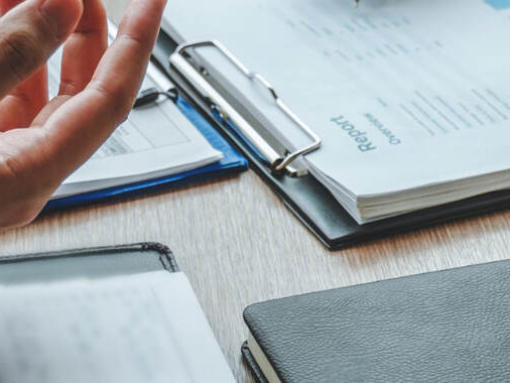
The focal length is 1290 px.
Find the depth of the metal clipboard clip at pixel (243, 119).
approximately 25.0 inches
